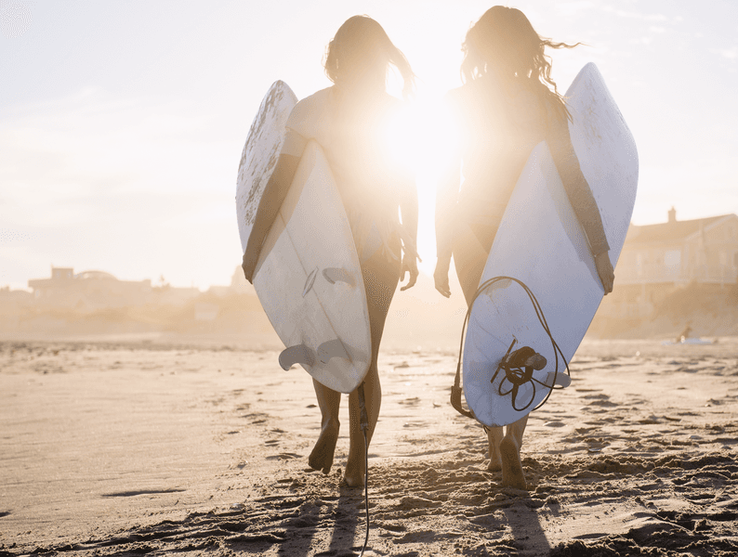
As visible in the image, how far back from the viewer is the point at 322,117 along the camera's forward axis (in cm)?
258

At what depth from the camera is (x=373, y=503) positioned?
84.6 inches

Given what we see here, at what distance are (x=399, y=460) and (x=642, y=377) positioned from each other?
15.9 ft

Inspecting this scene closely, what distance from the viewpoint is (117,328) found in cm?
3856

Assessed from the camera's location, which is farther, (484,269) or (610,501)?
(484,269)

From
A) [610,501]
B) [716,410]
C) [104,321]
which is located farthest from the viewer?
[104,321]

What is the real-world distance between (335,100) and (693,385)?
473cm

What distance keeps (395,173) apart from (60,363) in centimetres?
1106

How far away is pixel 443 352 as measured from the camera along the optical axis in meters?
13.8

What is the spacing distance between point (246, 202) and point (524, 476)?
1830 mm

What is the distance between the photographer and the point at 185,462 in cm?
296

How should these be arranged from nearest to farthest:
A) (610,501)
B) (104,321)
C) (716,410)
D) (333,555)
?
(333,555)
(610,501)
(716,410)
(104,321)

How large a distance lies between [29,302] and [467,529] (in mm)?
80970

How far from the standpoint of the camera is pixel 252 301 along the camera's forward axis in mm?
36406

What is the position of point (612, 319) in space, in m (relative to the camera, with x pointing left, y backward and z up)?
(-10.60, -25.61, -1.80)

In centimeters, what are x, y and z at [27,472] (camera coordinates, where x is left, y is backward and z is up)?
(162, -280, -92)

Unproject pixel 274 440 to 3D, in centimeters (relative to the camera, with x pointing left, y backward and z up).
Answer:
(55, -346, -95)

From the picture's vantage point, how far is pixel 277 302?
9.09ft

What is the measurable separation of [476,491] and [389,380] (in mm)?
4777

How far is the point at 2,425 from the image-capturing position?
4.21 meters

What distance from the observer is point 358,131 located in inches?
100

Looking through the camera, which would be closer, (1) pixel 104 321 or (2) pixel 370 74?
(2) pixel 370 74

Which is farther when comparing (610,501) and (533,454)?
(533,454)
